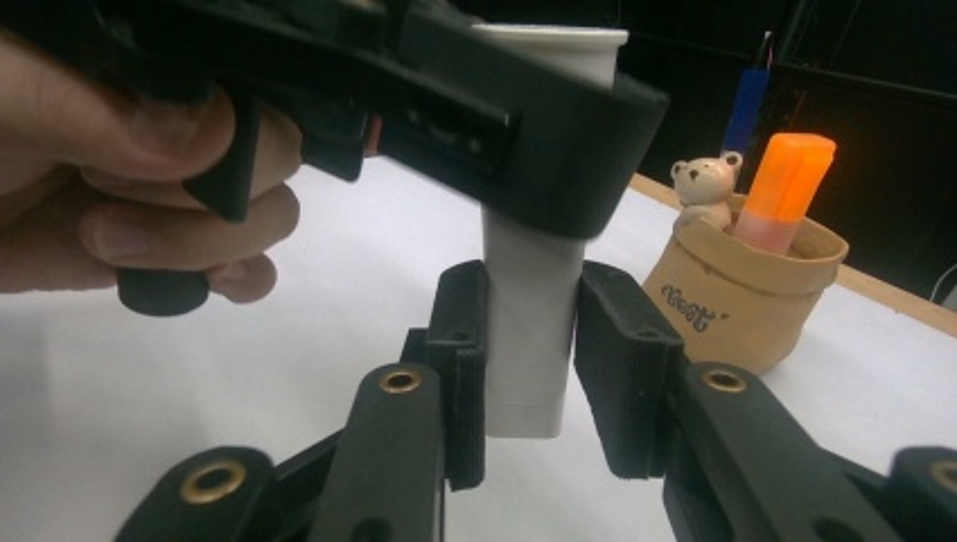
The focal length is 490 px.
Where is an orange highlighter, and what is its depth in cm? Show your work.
Location: (800, 154)
Endpoints: (760, 247), (807, 134)
Size in pixels = √((807 − 760)² + (247 − 134)²) = 122 px
Physical size ≈ 5.2 cm
Distance from the camera = focal length × physical size ÷ size in pixels = 490 × 5.2 ÷ 122 = 20.9 cm
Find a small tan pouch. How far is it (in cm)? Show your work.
Location: (736, 294)
Endpoints: (671, 242), (805, 321)
Size in pixels = √((805 − 671)² + (321 − 242)²) = 156 px
Physical size ≈ 7.4 cm
Distance from the camera = focal length × physical size ÷ size in pixels = 490 × 7.4 ÷ 156 = 23.2 cm
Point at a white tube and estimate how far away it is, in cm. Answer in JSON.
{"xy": [533, 260], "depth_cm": 10.7}
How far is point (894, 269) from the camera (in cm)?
144.7
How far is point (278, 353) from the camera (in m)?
0.237
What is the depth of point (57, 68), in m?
0.068
